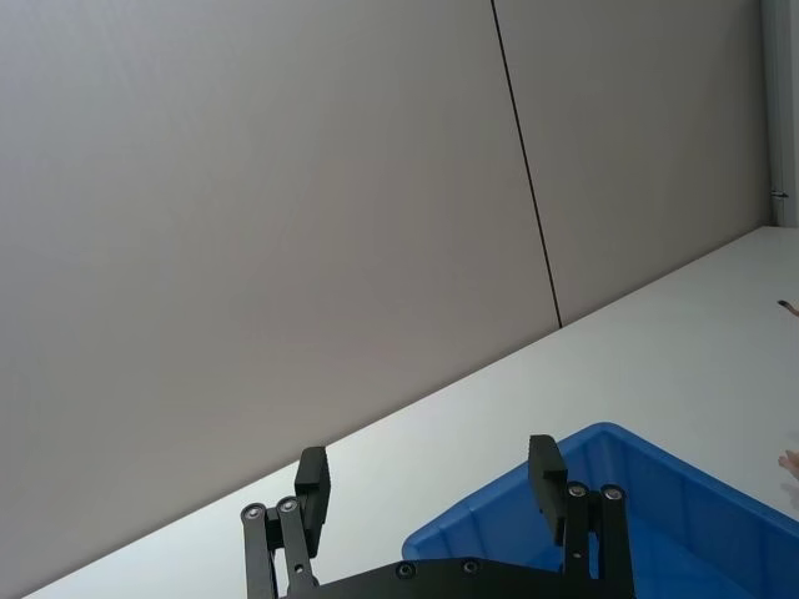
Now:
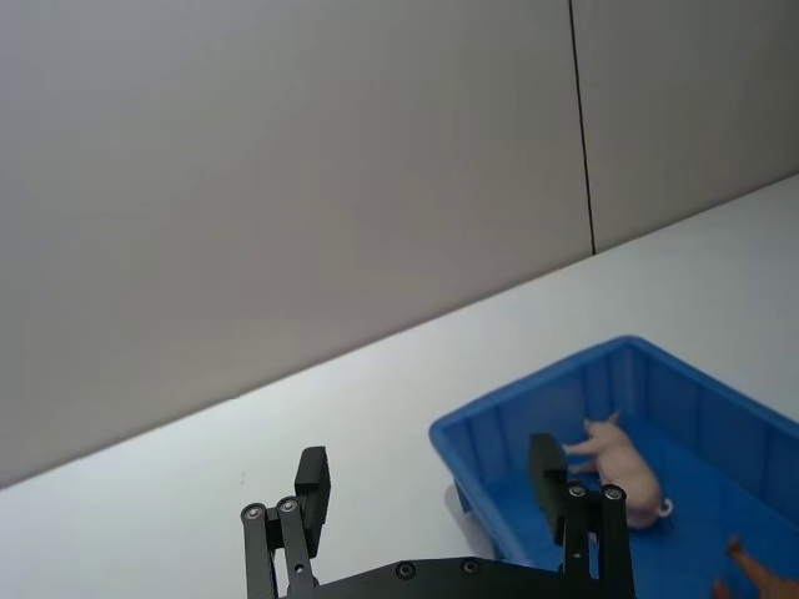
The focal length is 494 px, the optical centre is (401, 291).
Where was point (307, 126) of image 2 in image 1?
[264, 223]
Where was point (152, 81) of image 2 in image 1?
[102, 189]
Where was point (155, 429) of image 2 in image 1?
[103, 558]
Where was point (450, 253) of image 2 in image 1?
[416, 339]
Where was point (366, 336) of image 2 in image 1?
[335, 431]
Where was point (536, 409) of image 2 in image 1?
[515, 513]
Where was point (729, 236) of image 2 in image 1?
[688, 302]
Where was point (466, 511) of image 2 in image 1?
out of view
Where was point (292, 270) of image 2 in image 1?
[253, 368]
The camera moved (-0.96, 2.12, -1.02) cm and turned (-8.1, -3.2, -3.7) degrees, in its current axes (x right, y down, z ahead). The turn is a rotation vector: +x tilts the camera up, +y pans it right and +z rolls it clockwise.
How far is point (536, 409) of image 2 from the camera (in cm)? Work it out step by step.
Match in image 1: (515, 513)
Lens distortion: small
Corrected for the turn = (515, 513) rotated by (8.1, 3.2, 3.7) degrees = (526, 443)
Parallax in y = 443 - 409 = 34 px
Pixels from centre = 443 - 291 = 152 px
Depth = (focal length * move down - pixels from centre * move ahead) / parallax = (494 * 2.12 - 152 * (-1.02)) / 34 = (1047.28 - (-155.04)) / 34 = 1202.32 / 34 = 35.4 cm
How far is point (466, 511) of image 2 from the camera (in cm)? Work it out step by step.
Match in image 1: out of view, so can't triangulate
Depth by eye: about 34.8 cm
